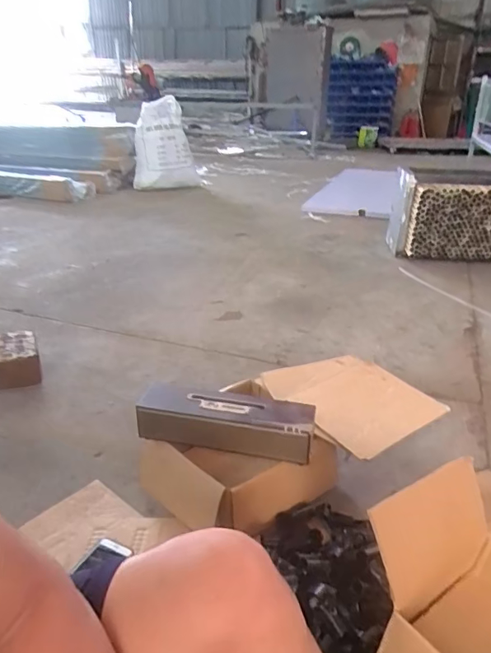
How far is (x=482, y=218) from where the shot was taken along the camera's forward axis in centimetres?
259.0

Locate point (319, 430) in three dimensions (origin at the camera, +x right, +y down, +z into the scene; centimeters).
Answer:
(16.3, 23.0, 107.4)

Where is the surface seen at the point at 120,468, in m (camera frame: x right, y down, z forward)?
(-0.310, 0.352, 1.202)

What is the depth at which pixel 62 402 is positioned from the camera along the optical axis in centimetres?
152.1

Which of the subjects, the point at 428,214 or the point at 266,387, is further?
the point at 428,214

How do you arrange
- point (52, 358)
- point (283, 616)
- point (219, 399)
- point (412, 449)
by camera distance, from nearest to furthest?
point (283, 616), point (219, 399), point (412, 449), point (52, 358)

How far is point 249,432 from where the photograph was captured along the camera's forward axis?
101.1 cm

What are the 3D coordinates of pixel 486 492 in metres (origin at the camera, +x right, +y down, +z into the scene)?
(0.545, 0.377, 1.101)

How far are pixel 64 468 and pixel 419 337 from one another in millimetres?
1292

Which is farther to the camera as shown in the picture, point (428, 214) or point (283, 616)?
point (428, 214)

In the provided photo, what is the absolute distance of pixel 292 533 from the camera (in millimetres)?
959

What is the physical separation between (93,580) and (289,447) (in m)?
0.606

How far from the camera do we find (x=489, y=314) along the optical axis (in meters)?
2.043

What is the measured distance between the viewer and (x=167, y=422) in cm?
105.7

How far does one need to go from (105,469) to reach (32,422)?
0.374 meters

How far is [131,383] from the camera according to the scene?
1587 millimetres

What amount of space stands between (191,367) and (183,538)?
122.8cm

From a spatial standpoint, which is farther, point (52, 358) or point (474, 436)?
point (52, 358)

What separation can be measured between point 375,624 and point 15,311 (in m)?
2.024

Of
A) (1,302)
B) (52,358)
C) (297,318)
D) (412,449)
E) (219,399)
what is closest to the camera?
(219,399)

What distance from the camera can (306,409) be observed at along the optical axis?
3.372ft

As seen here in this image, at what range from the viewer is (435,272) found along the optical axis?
7.848 ft

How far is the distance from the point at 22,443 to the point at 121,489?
400 millimetres
